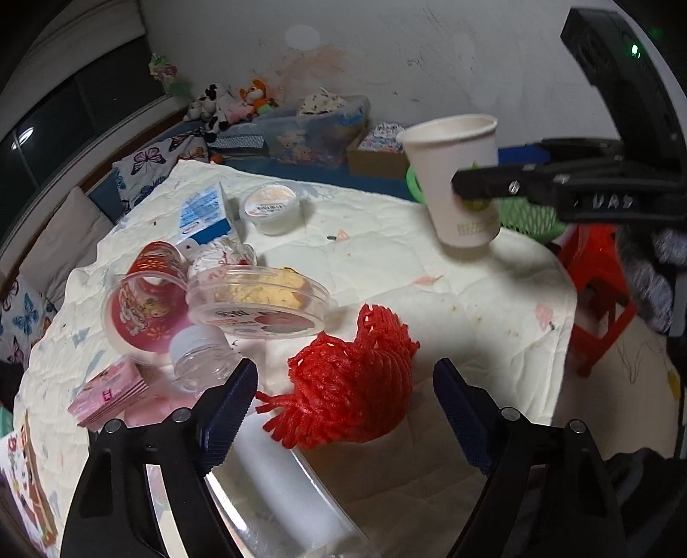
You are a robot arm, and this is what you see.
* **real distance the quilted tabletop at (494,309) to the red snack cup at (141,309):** 32 centimeters
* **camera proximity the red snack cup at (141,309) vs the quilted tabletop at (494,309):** the quilted tabletop
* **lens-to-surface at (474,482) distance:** 11 centimeters
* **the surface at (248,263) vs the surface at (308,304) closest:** the surface at (308,304)
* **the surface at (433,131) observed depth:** 16 centimeters
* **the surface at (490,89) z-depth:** 60 centimeters
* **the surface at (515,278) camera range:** 19 centimeters
